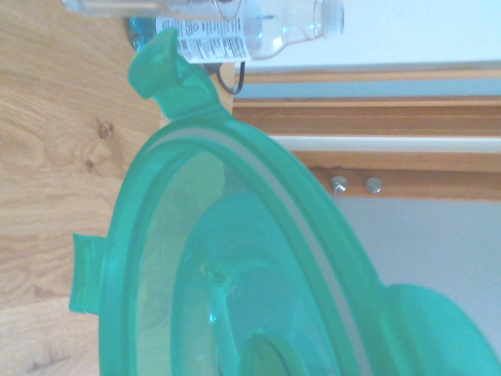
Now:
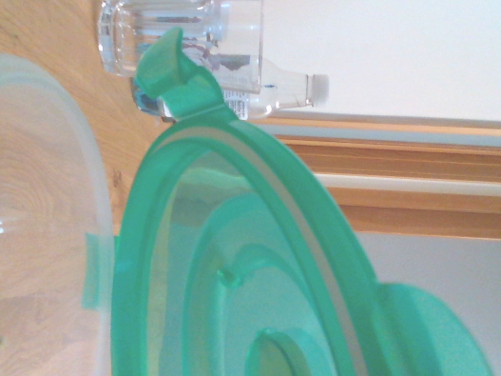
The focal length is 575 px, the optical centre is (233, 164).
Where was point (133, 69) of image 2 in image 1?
[94, 5]
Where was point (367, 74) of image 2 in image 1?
[460, 12]
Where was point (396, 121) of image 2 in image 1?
out of view
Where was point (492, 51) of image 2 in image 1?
out of view
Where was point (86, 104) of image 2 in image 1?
[35, 44]
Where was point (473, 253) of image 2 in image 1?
out of view
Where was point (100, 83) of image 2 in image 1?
[60, 24]
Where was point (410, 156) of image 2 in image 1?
out of view
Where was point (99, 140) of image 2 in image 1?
[64, 85]
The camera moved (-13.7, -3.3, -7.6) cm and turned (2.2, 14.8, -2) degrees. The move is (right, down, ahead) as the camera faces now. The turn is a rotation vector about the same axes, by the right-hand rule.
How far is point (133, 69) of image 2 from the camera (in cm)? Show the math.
In image 1: (94, 5)
Lens distortion: small
Corrected for the turn = (94, 5) rotated by (-2.2, -14.8, 2) degrees = (-69, 6)
Disparity in x = -69 − 133 = -202 px
Pixels from centre = -69 − 233 = -302 px
Depth = (focal length × move right − pixels from centre × move ahead) / disparity = (575 × (-13.7) − (-302) × (-7.6)) / (-202) = (-7877.5 − 2295.2) / (-202) = -10172.7 / (-202) = 50.4 cm
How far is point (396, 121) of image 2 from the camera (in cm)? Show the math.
In image 1: out of view, so can't triangulate
Depth by eye ≈ 129.2 cm
